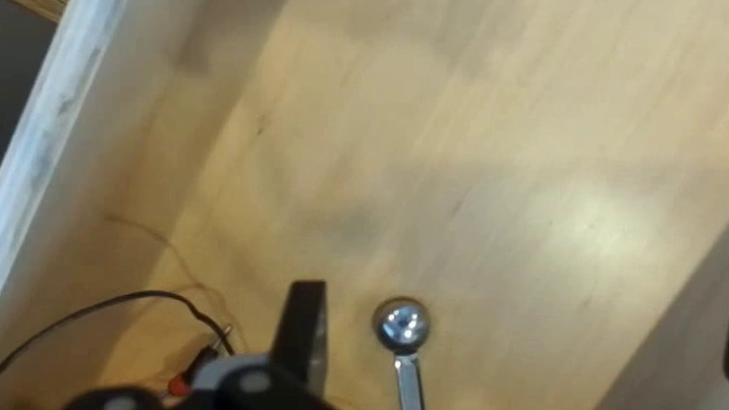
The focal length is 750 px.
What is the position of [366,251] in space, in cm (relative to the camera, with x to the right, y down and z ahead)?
(0.1, 1.9, 29.6)

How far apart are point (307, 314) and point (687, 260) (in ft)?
0.664

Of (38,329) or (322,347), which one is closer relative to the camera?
(322,347)

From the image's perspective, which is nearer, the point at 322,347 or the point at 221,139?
the point at 322,347

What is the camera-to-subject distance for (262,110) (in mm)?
283

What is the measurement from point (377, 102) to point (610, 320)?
0.421 ft

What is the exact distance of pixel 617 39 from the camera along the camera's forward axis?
0.267m

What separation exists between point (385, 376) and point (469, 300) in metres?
0.050

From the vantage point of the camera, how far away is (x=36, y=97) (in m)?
0.200

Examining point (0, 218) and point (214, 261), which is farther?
point (214, 261)

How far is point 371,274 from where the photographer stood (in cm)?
29.9

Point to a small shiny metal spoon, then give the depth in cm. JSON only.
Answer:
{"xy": [401, 325], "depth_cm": 30.0}

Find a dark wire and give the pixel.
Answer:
[85,310]

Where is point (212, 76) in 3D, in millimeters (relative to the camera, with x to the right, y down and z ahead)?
(-56, -48, 280)

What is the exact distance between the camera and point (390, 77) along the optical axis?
27.6cm

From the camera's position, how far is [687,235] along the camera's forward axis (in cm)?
28.5

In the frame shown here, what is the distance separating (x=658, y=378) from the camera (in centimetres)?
30.2

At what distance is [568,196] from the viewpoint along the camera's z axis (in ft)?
0.931

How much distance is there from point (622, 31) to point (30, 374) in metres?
0.261
